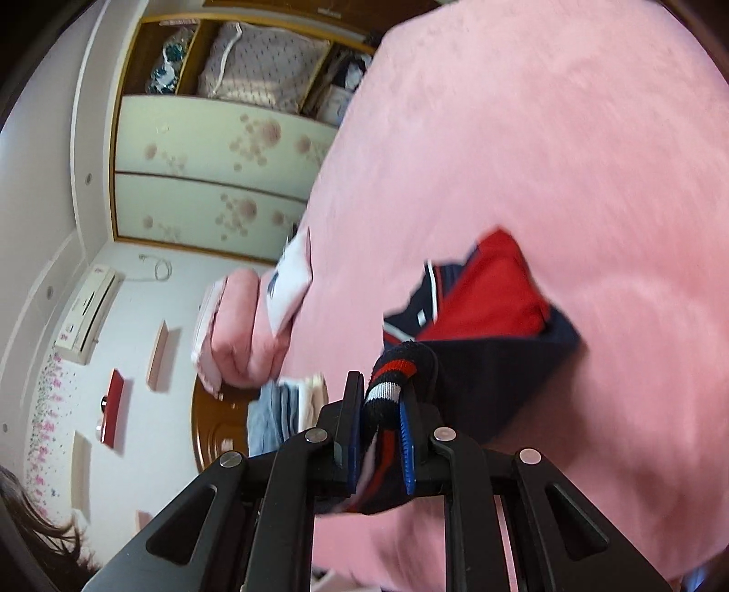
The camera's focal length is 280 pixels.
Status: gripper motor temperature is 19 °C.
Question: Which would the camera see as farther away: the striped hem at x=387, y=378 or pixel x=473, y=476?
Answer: The striped hem at x=387, y=378

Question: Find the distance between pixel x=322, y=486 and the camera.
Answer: 6.9 centimeters

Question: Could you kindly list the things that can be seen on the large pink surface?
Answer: There is a navy, red and white garment, some pink and white cushion-like items, and a stack of folded cloth.

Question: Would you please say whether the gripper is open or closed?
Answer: The gripper is closed around a piece of striped fabric.

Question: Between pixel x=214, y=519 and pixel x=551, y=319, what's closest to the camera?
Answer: Pixel x=214, y=519

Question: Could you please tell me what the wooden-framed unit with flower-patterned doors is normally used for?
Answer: Storing household items

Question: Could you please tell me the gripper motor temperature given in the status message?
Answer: The gripper motor temperature is 19 °C.

